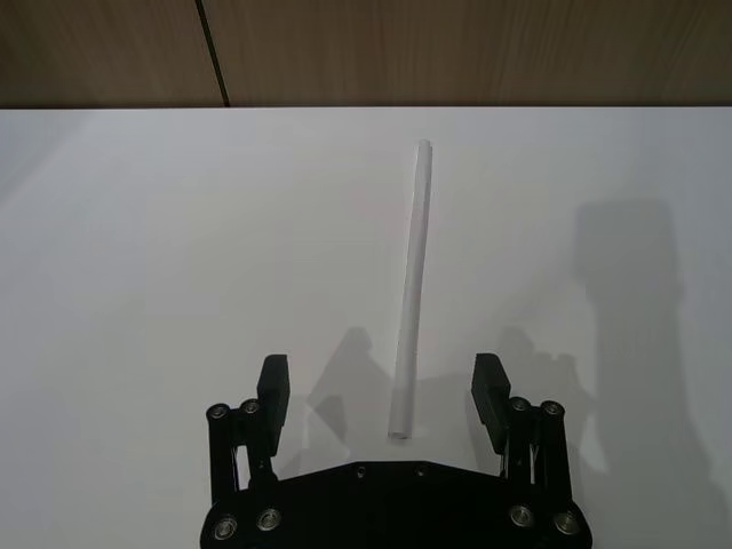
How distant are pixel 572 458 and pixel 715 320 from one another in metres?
0.109

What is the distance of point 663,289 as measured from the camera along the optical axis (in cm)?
23.2

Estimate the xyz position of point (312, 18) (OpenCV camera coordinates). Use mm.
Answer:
(-37, -183, 316)

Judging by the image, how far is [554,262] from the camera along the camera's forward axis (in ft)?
0.808

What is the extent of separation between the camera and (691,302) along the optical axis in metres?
0.226

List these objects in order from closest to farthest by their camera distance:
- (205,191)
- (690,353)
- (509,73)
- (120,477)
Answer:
1. (120,477)
2. (690,353)
3. (205,191)
4. (509,73)

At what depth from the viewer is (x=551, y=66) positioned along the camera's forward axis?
0.332 m

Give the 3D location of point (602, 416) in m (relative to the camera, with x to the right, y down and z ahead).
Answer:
(0.101, 0.060, 0.190)

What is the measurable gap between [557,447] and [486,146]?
22.9 cm

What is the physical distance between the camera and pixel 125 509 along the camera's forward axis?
178 millimetres

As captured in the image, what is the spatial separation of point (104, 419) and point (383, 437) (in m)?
0.127

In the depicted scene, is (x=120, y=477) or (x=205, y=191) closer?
(x=120, y=477)

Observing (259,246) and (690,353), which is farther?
(259,246)

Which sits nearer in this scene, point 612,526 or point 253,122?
point 612,526

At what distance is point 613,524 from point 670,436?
0.154 feet

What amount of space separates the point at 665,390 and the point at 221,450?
186 mm

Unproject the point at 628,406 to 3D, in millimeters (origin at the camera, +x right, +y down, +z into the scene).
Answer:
(114, 56, 193)

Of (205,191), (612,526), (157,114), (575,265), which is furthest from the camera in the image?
(157,114)

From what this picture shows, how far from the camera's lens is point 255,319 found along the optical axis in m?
0.232

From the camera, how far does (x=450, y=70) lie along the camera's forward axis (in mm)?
338

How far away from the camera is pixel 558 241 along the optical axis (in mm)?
256

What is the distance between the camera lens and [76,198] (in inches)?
11.94

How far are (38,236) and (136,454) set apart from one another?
0.571 feet
